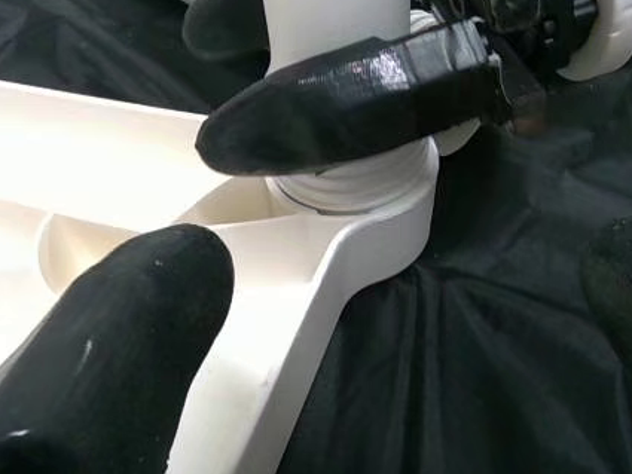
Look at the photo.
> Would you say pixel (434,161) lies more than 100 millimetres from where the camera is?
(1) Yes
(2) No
(1) Yes
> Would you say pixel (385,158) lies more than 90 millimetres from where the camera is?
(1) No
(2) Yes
(2) Yes
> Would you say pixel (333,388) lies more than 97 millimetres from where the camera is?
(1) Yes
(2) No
(1) Yes
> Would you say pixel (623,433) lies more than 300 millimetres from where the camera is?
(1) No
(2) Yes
(1) No
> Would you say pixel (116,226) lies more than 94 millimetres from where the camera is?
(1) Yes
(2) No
(1) Yes
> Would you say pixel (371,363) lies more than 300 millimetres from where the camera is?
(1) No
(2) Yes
(1) No
